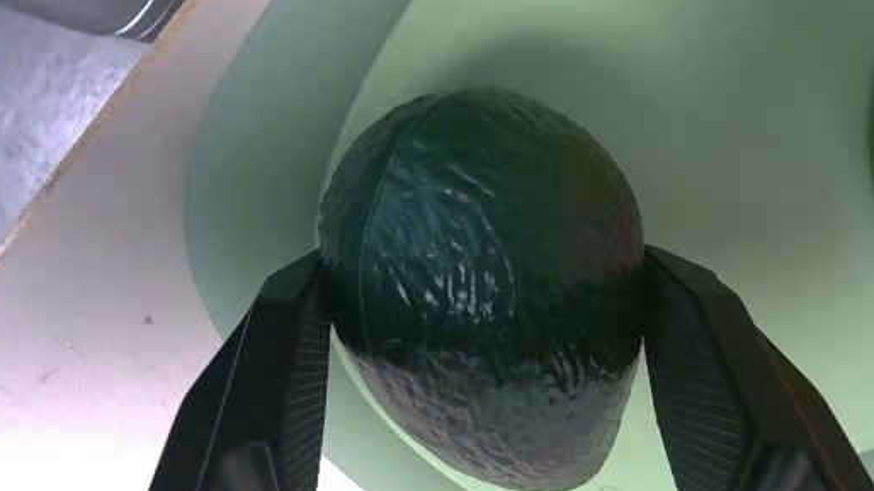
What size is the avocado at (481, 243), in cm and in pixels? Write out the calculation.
Actual size ≈ 6.7 cm
Edges: (481, 89), (481, 479)
Size in the image = 479 - 89 = 390 px
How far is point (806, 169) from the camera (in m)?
0.158
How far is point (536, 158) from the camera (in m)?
0.103
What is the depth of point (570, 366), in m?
0.103
